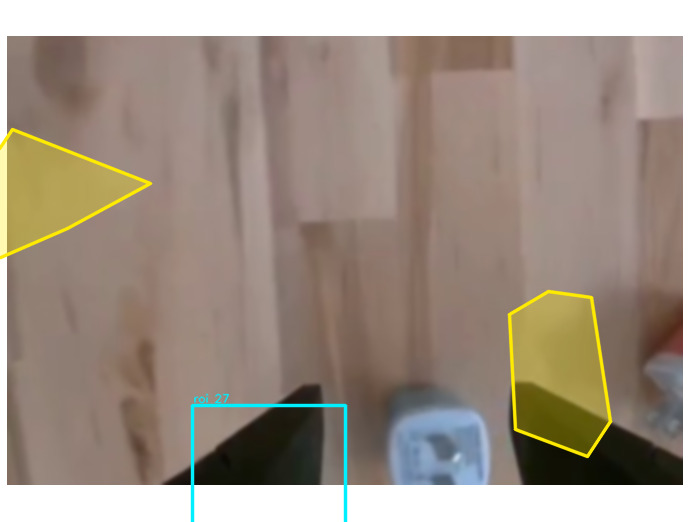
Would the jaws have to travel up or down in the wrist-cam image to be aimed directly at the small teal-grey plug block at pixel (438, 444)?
Needs to go down.
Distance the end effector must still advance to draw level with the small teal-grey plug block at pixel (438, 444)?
1.3 in.
